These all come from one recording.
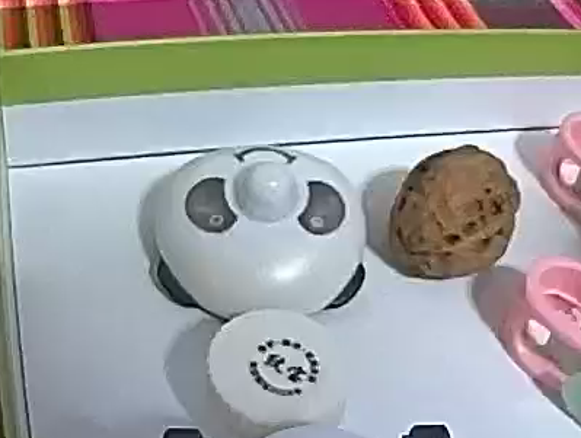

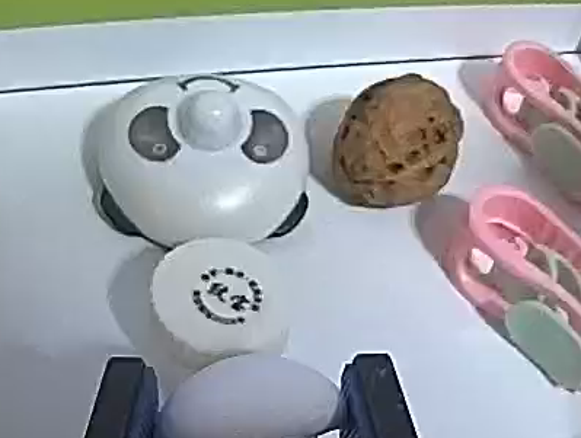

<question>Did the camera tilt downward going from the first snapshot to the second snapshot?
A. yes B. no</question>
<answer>A</answer>
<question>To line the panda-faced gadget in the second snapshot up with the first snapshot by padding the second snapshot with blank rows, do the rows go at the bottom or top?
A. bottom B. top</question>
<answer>B</answer>
